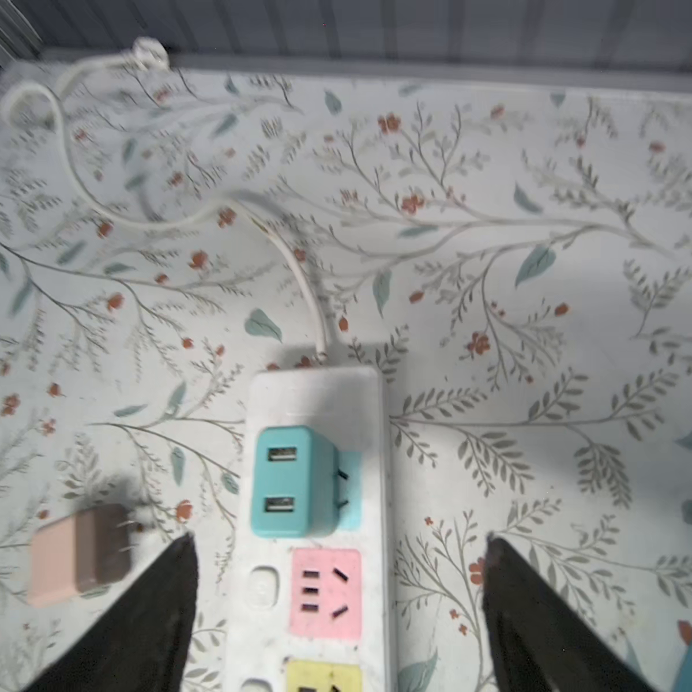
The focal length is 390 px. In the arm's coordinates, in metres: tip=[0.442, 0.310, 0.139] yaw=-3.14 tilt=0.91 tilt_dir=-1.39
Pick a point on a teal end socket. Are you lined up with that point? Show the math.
Teal end socket: pixel (297, 455)
Where the gripper would land if it went straight down: (381, 541)
Error right in the image ~ -0.027 m
Error up in the image ~ 0.031 m
Image right, in the arm's axes = (cos(yaw), sin(yaw)) = (cos(-3.14), sin(-3.14)) = (-1.000, -0.002)
Image up, in the arm's axes = (-sin(yaw), cos(yaw)) = (0.002, -1.000)
Move = error right * image right + error up * image up = -0.027 * (-1.000, -0.002) + 0.031 * (0.002, -1.000) = (0.027, -0.031) m
Goal = tip + move = (0.442, 0.310) + (0.027, -0.031) = (0.469, 0.279) m
Length of the move = sqrt(0.027**2 + (-0.031)**2) = 0.041 m
Lined up (within 0.02 m)? 0.041 >= 0.02, so no
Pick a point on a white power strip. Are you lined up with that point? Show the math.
White power strip: pixel (331, 399)
Where the gripper would land if it went straight down: (381, 541)
Error right in the image ~ -0.023 m
Error up in the image ~ 0.064 m
Image right, in the arm's axes = (cos(yaw), sin(yaw)) = (cos(-3.14), sin(-3.14)) = (-1.000, -0.002)
Image up, in the arm's axes = (-sin(yaw), cos(yaw)) = (0.002, -1.000)
Move = error right * image right + error up * image up = -0.023 * (-1.000, -0.002) + 0.064 * (0.002, -1.000) = (0.023, -0.064) m
Goal = tip + move = (0.442, 0.310) + (0.023, -0.064) = (0.465, 0.246) m
Length of the move = sqrt(0.023**2 + (-0.064)**2) = 0.068 m
Lined up (within 0.02 m)? 0.068 >= 0.02, so no
